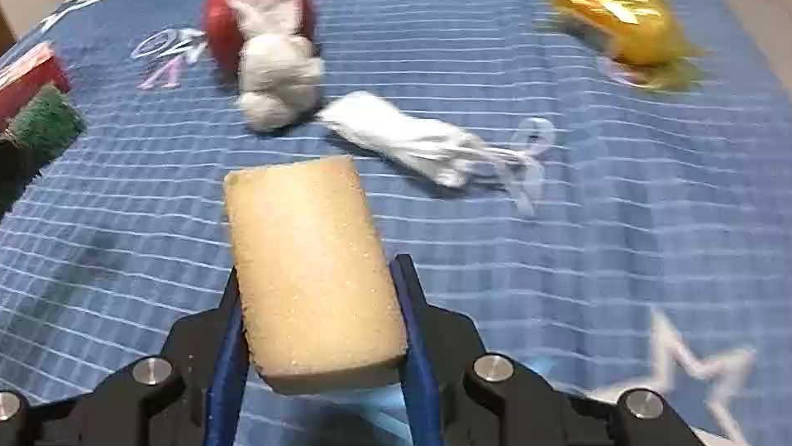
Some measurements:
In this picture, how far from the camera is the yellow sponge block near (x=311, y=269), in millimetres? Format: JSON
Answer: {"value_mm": 98}
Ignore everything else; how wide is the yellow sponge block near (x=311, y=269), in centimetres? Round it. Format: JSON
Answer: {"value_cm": 3}
